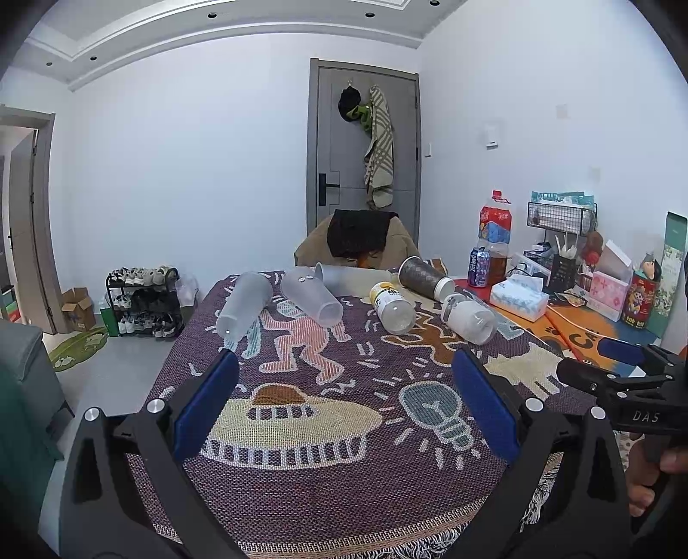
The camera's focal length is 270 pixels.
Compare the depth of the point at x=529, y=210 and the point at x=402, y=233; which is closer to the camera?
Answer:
point at x=529, y=210
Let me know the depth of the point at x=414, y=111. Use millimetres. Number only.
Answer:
1825
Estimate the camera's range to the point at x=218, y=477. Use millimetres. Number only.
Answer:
182
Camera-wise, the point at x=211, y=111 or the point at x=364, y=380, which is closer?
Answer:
point at x=364, y=380
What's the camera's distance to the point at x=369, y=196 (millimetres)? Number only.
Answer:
1879
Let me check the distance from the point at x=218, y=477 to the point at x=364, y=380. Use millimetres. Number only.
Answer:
235
